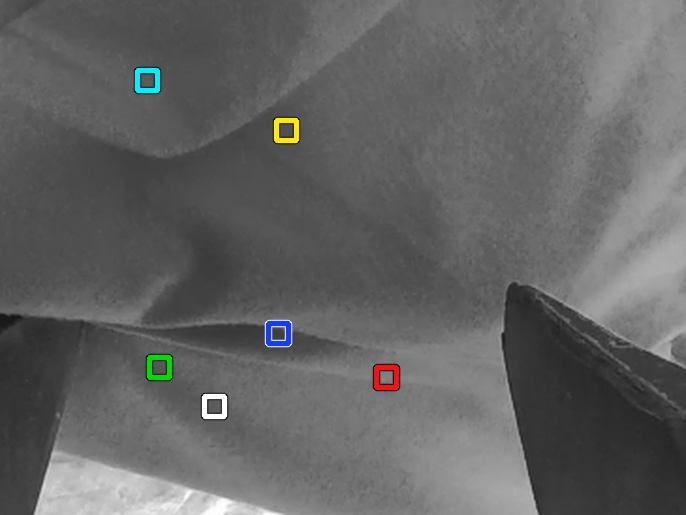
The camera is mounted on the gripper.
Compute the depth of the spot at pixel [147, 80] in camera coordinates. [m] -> Close to 0.120 m.
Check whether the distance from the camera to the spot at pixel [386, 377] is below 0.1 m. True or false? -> false
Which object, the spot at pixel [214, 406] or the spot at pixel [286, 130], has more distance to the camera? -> The spot at pixel [214, 406] is further away.
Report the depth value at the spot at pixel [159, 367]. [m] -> The spot at pixel [159, 367] sits about 0.160 m away.
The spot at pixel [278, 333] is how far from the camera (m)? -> Close to 0.155 m.
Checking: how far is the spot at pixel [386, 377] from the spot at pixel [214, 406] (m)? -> That's roughly 0.041 m.
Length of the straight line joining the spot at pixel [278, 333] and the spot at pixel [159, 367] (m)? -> I'd say 0.028 m.
